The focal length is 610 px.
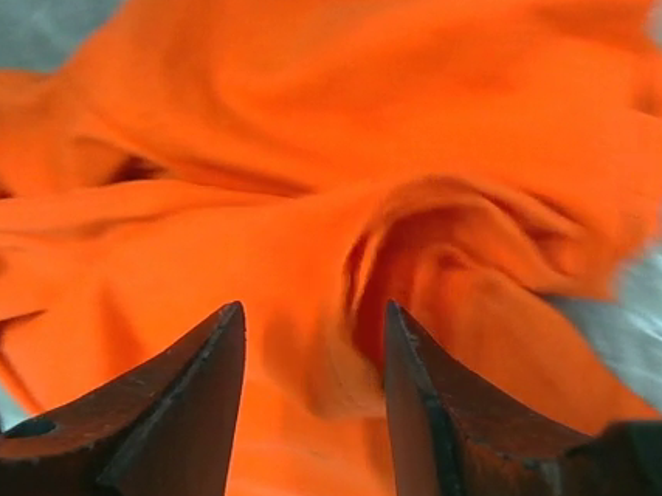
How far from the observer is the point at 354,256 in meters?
0.171

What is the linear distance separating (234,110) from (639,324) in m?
0.147

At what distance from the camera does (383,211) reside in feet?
0.538

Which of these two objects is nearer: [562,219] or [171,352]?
[171,352]

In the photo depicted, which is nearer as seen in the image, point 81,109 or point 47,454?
point 47,454

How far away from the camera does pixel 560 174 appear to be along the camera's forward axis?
0.533 ft

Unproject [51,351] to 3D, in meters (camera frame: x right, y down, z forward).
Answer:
(-0.105, 0.039, 0.229)

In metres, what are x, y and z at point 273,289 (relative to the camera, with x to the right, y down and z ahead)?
(-0.017, 0.012, 0.178)

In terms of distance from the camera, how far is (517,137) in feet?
0.546

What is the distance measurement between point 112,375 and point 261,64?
4.65 inches

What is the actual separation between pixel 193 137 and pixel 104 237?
0.155 ft

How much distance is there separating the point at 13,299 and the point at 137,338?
0.202ft

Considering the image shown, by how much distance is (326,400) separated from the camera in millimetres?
181

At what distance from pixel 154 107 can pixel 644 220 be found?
0.476ft

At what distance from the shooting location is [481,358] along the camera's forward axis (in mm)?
175

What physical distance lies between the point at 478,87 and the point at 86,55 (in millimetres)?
123

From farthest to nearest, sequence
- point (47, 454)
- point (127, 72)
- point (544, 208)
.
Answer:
point (127, 72)
point (544, 208)
point (47, 454)

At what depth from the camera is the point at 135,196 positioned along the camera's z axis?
7.51 inches

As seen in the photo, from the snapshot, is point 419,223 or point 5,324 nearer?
point 419,223

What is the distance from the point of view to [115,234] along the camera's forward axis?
0.647 feet

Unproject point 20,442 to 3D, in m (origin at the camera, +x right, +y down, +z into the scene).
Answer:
(-0.034, 0.022, 0.067)

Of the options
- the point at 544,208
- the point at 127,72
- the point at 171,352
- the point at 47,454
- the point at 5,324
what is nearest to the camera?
the point at 47,454

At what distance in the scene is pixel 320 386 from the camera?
179mm
